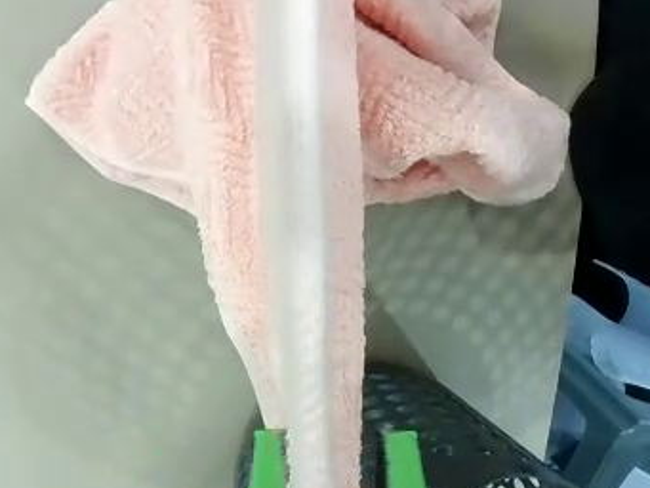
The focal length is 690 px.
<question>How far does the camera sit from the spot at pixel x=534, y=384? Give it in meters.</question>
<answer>About 0.564 m from the camera.</answer>
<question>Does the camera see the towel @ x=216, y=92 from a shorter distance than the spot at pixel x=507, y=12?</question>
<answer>Yep</answer>
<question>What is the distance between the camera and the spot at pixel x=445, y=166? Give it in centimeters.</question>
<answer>Roughly 39.4 cm.</answer>
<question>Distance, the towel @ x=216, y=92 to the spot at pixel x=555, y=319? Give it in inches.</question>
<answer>roughly 13.5 in</answer>
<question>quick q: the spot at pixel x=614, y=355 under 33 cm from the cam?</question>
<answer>Nope</answer>
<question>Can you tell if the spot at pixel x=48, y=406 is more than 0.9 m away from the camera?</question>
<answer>Nope</answer>
